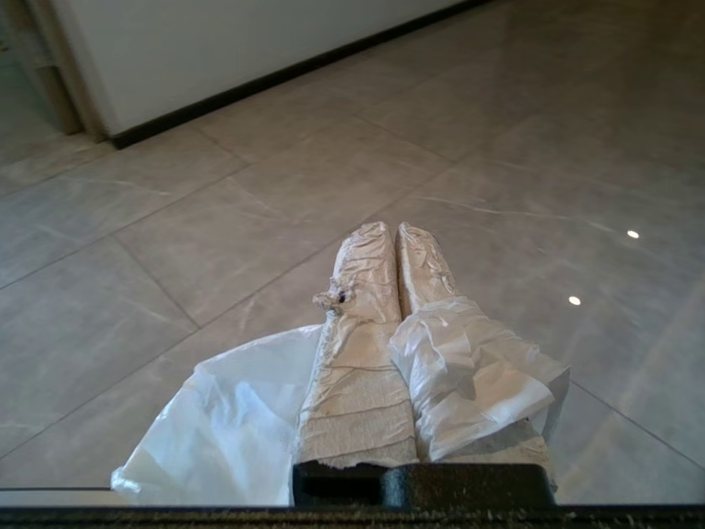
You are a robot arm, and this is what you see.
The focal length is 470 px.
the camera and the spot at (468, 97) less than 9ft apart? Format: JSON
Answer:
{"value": true}
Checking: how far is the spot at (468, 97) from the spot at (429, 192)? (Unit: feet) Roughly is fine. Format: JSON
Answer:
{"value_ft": 2}
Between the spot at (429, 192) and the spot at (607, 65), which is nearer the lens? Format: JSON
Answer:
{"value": "spot at (429, 192)"}
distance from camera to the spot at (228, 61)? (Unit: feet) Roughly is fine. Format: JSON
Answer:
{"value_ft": 5}
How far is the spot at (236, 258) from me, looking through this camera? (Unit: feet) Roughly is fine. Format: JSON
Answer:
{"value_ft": 4}
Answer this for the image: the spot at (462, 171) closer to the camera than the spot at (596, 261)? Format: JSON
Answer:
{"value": false}
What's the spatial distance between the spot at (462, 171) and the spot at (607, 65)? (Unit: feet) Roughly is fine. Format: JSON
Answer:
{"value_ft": 3}
